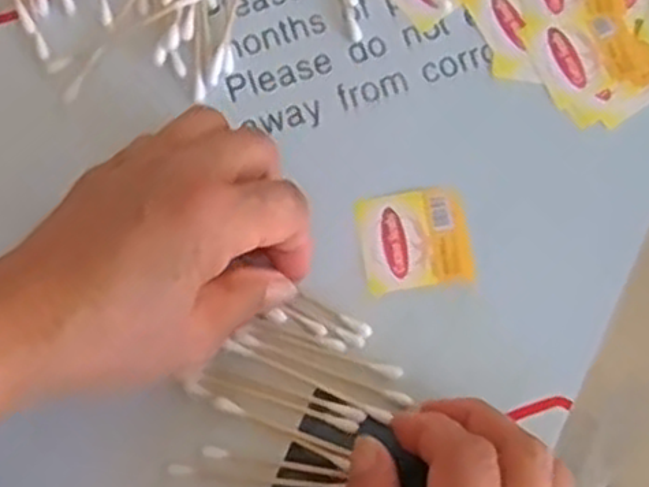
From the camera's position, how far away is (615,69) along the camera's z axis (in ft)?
1.27

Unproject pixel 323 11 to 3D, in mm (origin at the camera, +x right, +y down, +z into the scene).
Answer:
(-1, -99, 402)

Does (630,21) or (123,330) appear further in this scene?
(630,21)

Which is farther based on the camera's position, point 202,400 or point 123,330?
point 202,400

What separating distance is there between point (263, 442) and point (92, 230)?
4.18 inches

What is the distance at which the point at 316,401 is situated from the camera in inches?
14.13

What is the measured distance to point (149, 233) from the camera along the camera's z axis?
0.29 meters

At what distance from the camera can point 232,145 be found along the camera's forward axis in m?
0.34

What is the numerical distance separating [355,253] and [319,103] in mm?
67

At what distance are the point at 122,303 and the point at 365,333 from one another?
10.8 centimetres

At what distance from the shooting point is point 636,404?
0.35m

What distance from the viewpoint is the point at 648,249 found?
1.214 ft

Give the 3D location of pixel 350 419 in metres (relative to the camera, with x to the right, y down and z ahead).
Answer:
(0.010, 0.066, 0.355)

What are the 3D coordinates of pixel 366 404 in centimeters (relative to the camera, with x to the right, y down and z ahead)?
(1.6, 6.1, 35.8)

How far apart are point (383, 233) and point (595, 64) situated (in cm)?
11.5

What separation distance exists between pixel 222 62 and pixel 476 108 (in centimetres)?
10.8

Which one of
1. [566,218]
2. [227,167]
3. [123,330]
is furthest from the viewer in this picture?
[566,218]

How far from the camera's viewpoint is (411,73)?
0.39m

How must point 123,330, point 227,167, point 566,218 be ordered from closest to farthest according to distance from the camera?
point 123,330 < point 227,167 < point 566,218

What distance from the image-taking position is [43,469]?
14.25 inches

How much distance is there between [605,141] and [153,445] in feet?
0.71

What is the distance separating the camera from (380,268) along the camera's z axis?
0.37 metres
